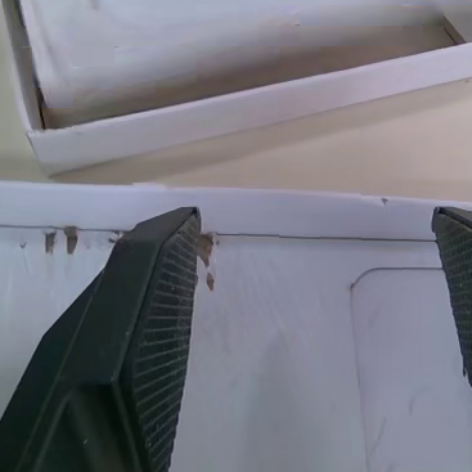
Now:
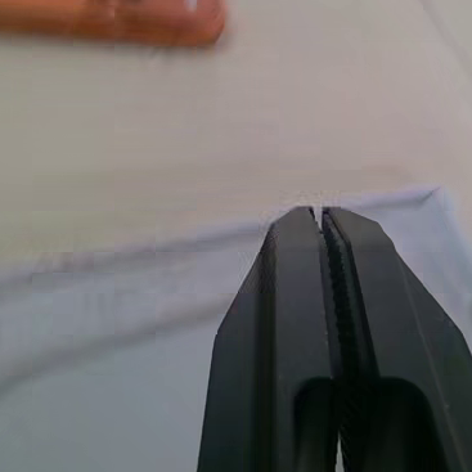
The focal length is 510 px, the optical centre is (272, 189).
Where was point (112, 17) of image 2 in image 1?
out of view
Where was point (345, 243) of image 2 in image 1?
on the gripper
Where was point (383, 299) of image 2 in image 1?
on the gripper
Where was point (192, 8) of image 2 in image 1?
out of view
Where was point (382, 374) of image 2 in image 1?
on the gripper
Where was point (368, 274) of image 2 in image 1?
on the gripper
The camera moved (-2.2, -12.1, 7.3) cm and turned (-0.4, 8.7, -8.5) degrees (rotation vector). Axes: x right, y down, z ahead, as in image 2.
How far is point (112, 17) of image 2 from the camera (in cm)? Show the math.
Match in image 1: out of view, so can't triangulate
Depth by eye ≈ 16.9 cm
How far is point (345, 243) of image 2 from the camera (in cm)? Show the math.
Match in image 1: it moves with the camera, so can't triangulate
Depth by eye ≈ 8.0 cm
